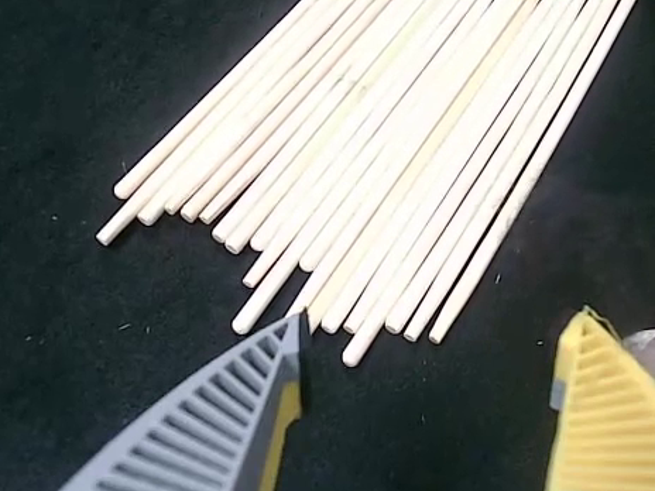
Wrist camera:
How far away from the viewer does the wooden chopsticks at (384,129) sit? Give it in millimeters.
228 mm
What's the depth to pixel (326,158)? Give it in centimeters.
22.1 cm
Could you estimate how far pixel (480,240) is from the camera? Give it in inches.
8.5 in
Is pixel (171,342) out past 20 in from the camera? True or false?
false
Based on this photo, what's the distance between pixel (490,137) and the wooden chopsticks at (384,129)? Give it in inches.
1.5 in
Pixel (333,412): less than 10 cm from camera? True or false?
false
